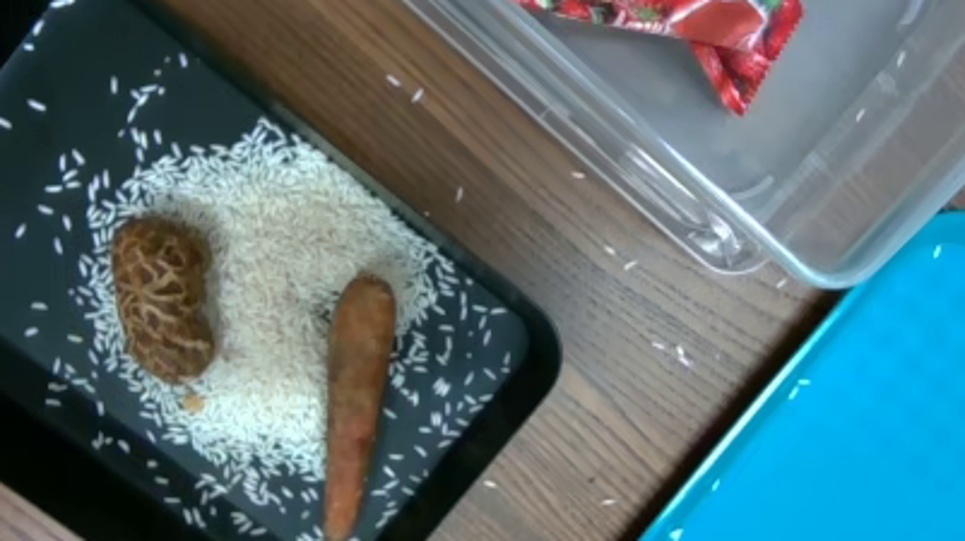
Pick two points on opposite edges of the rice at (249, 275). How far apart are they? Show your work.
Physical span: about 13.7 cm
Edges: (152, 419), (328, 160)
Span in the image = sqrt((328 - 152)^2 + (419 - 160)^2) = 313 px
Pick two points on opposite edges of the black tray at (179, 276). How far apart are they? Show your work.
Physical span: about 19.1 cm
Edges: (15, 490), (298, 122)
Span in the image = sqrt((298 - 15)^2 + (490 - 122)^2) = 464 px
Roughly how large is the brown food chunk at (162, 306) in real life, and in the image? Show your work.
Physical span: about 6.6 cm
Edges: (160, 217), (164, 378)
Span in the image = sqrt((164 - 160)^2 + (378 - 217)^2) = 161 px
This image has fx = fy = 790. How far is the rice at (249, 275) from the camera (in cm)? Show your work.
Depth = focal length * physical span / span in the image = 790 * 13.7 / 313 = 34.6 cm
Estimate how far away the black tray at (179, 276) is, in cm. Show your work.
Depth = focal length * physical span / span in the image = 790 * 19.1 / 464 = 32.5 cm
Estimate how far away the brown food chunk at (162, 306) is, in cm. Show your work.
Depth = focal length * physical span / span in the image = 790 * 6.6 / 161 = 32.4 cm
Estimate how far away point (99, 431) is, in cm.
34.0
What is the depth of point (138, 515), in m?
0.340
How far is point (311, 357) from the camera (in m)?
0.341
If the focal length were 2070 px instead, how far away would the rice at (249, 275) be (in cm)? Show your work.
Depth = focal length * physical span / span in the image = 2070 * 13.7 / 313 = 90.6 cm
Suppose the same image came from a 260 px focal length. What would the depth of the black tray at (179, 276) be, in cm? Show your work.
Depth = focal length * physical span / span in the image = 260 * 19.1 / 464 = 10.7 cm
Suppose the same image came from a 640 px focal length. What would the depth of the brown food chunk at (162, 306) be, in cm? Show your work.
Depth = focal length * physical span / span in the image = 640 * 6.6 / 161 = 26.2 cm
